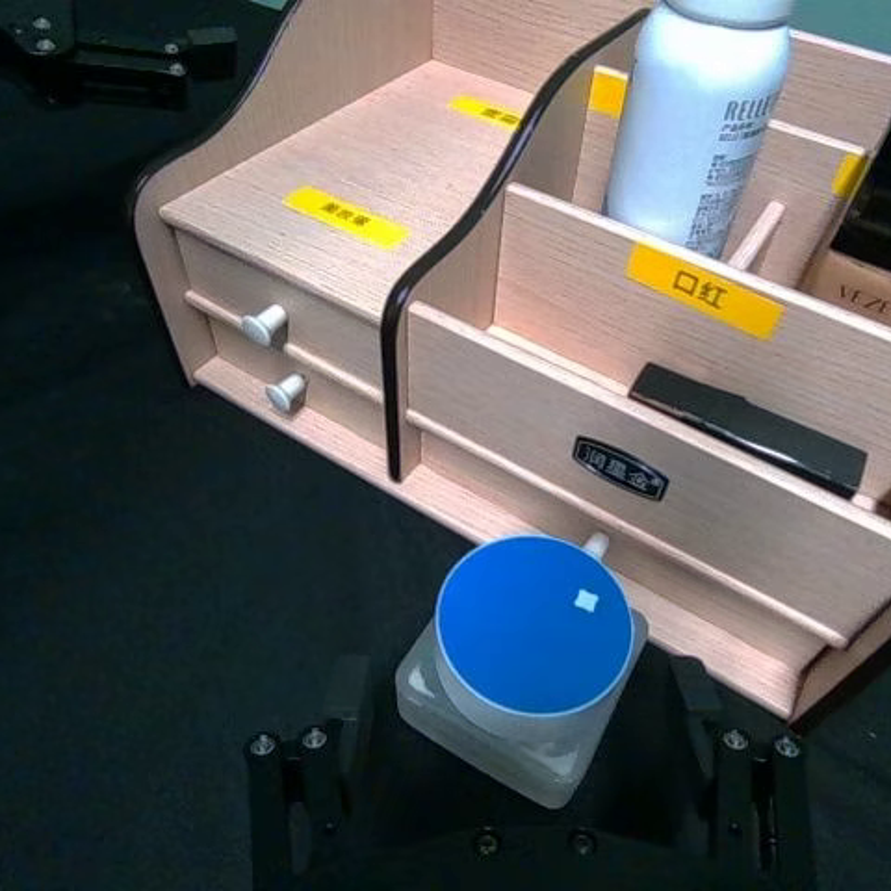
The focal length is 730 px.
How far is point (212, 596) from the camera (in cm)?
25.5
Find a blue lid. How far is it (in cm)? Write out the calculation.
Location: (528, 654)
Endpoints: (437, 626), (632, 626)
Size in pixels = 632 - 437 = 195 px
Real size: about 5.2 cm
Distance = focal length * real size / size in pixels = 730 * 5.2 / 195 = 19.5 cm
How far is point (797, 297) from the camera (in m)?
0.216
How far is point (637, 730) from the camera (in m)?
0.235
